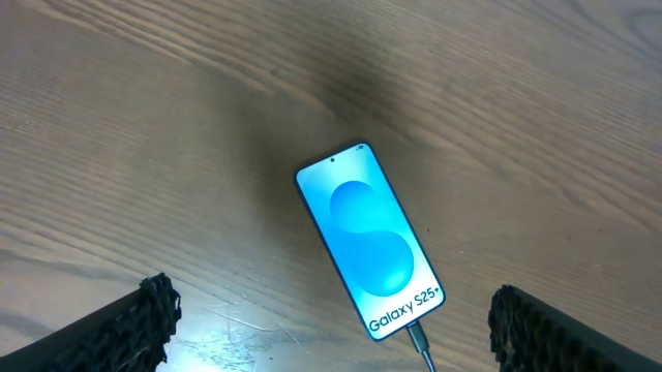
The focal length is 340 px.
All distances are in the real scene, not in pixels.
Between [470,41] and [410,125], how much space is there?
0.12 m

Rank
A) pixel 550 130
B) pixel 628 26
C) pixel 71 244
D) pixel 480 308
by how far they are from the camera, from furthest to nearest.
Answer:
pixel 628 26 > pixel 550 130 > pixel 480 308 > pixel 71 244

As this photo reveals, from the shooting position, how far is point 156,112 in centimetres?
28.5

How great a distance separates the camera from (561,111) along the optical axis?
13.94 inches

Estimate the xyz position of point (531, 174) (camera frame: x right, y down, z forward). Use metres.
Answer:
(0.197, -0.012, 0.333)

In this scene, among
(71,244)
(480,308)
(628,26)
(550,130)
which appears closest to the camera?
(71,244)

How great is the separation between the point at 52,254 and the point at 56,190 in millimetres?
50

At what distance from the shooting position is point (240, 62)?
30.5 cm

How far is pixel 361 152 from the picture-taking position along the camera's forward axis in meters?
0.30

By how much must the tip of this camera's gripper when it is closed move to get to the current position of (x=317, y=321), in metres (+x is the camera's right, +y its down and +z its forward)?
(-0.013, 0.077, 0.179)

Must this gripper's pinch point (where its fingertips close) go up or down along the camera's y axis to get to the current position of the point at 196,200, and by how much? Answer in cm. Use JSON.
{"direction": "up", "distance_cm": 2.2}

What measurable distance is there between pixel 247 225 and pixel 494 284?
0.23 metres

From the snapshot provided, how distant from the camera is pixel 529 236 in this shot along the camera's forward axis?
1.049ft

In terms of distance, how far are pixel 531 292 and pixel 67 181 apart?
1.345 ft

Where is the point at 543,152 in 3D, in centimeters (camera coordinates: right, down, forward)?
(21.4, -3.4, 34.0)

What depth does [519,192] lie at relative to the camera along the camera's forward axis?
32.7 cm

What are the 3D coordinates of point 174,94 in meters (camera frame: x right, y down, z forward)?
(-0.138, -0.080, 0.290)

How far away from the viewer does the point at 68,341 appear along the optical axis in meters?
0.06

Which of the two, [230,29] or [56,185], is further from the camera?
[230,29]

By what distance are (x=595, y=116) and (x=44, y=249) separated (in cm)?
52.9

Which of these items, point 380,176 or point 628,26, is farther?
point 628,26

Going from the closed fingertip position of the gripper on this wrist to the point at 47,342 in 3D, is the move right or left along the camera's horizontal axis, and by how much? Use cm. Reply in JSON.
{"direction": "left", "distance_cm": 5.3}

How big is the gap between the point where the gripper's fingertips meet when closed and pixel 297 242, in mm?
191

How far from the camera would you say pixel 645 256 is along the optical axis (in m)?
0.34

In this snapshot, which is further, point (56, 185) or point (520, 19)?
point (520, 19)

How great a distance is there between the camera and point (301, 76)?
31.2 cm

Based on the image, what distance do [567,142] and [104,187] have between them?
17.22 inches
